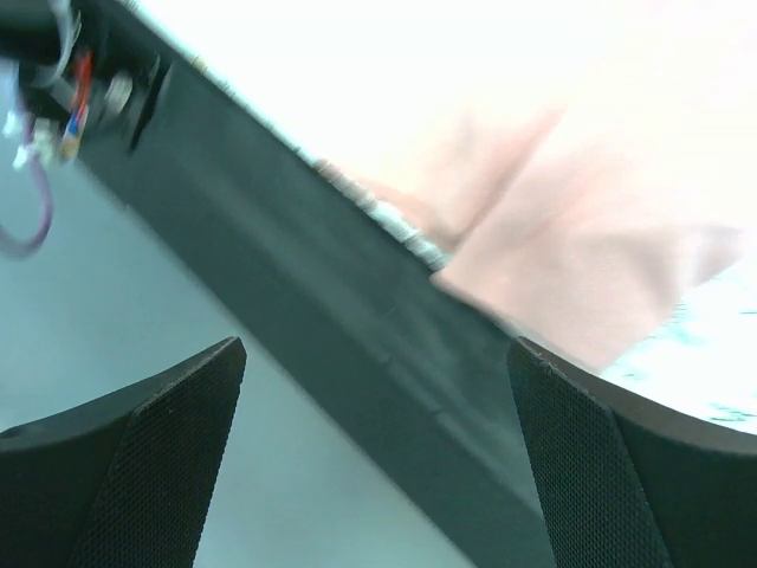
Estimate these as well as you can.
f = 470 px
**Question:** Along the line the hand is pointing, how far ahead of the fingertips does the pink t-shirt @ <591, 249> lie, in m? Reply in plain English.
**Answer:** Ignoring sideways offset, the pink t-shirt @ <591, 249> is ahead of the fingertips along the gripper's pointing direction by 0.066 metres.

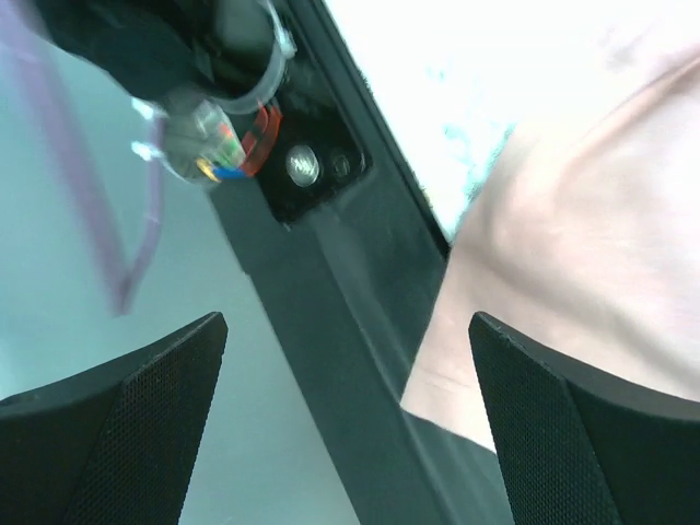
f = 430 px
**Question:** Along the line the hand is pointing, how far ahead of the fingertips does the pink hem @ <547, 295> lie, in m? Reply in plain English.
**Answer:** Ignoring sideways offset, the pink hem @ <547, 295> is ahead of the fingertips along the gripper's pointing direction by 0.038 metres.

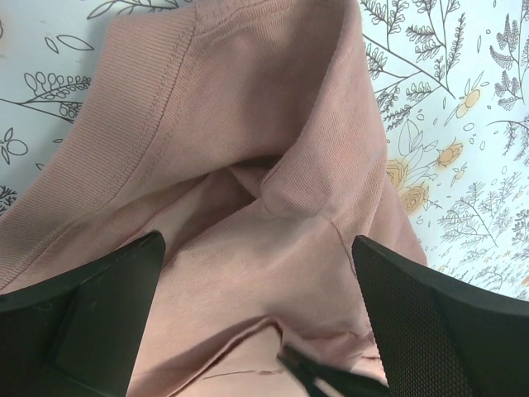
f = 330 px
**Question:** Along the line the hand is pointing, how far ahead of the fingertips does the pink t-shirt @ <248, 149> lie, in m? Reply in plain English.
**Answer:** Ignoring sideways offset, the pink t-shirt is ahead of the fingertips along the gripper's pointing direction by 0.022 metres.

